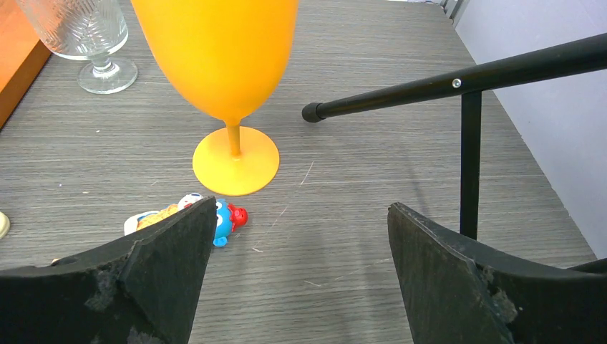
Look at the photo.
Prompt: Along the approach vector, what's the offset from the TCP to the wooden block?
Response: About 187 millimetres

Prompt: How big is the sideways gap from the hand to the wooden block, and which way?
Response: 265 millimetres left

